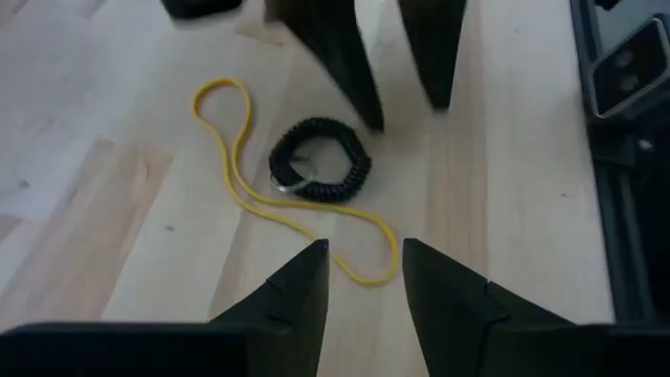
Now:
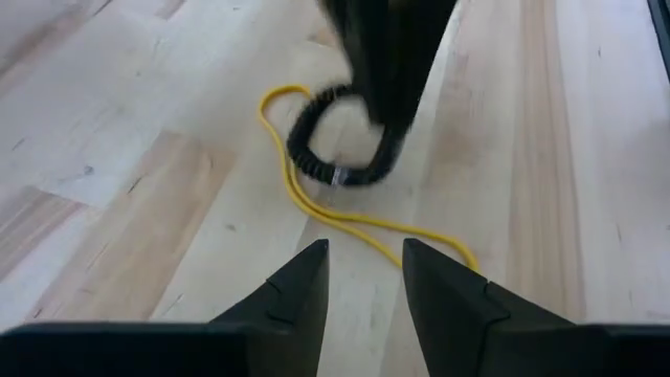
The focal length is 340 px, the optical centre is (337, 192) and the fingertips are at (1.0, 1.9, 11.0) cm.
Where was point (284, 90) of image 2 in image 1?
[215, 85]
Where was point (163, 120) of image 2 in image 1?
[96, 130]
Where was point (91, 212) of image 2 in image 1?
[32, 225]
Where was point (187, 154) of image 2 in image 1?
[124, 160]
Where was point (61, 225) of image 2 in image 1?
[4, 241]
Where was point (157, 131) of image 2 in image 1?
[90, 141]
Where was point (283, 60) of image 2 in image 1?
[213, 54]
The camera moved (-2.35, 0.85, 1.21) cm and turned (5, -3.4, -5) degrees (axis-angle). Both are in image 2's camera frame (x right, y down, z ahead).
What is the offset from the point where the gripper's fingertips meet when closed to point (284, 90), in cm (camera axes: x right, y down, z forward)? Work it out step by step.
Same point in image 1: (215, 85)
Lens distortion: small
Without the rotation = (215, 85) rotated by (-5, 3.4, 5) degrees = (248, 110)
Parallax in x = 248 - 284 = -36 px
Pixels from centre = 248 - 337 = -89 px
Depth = (focal length * move right - pixels from centre * move ahead) / parallax = (340 * (-2.35) - (-89) * 1.21) / (-36) = (-799 - (-107.69)) / (-36) = -691.31 / (-36) = 19.2 cm
Right of the camera = (x - centre x) * depth / focal length = (284 - 337) * 19.2 / 340 = -3.0 cm
Down from the camera = (y - centre y) * depth / focal length = (90 - 192) * 19.2 / 340 = -5.8 cm
Offset = (right, down, depth) - fingertips = (-3.0, -5.8, 19.2) - (1.0, 1.9, 11.0) = (-4.0, -7.7, 8.2) cm
Between the fingers? no
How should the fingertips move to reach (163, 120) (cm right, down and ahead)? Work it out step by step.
Same point in image 1: (96, 130)
Lens distortion: small
Without the rotation = (96, 130) rotated by (-5, 3.4, 5) degrees = (133, 143)
Parallax in x = 133 - 163 = -30 px
Pixels from centre = 133 - 337 = -204 px
Depth = (focal length * move right - pixels from centre * move ahead) / parallax = (340 * (-2.35) - (-204) * 1.21) / (-30) = (-799 - (-246.84)) / (-30) = -552.16 / (-30) = 18.4 cm
Right of the camera = (x - centre x) * depth / focal length = (163 - 337) * 18.4 / 340 = -9.4 cm
Down from the camera = (y - centre y) * depth / focal length = (120 - 192) * 18.4 / 340 = -3.9 cm
Offset = (right, down, depth) - fingertips = (-9.4, -3.9, 18.4) - (1.0, 1.9, 11.0) = (-10.4, -5.8, 7.4) cm
Between the fingers? no
